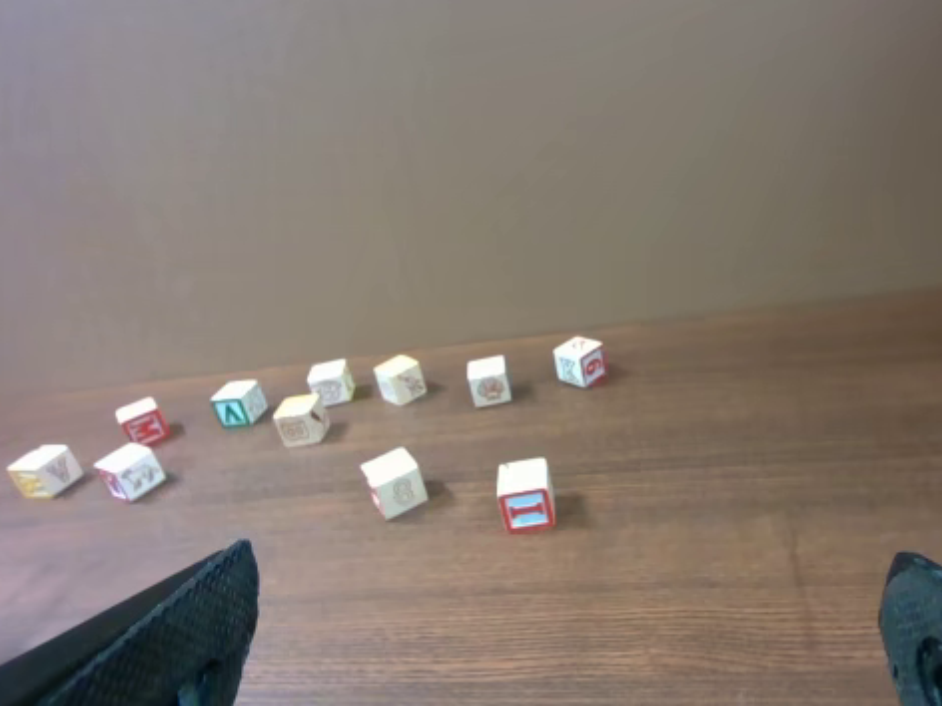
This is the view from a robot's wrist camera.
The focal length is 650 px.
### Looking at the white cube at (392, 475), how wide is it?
About 0.030 metres

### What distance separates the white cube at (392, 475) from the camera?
About 0.409 metres

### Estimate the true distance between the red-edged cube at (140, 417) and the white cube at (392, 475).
About 0.298 metres

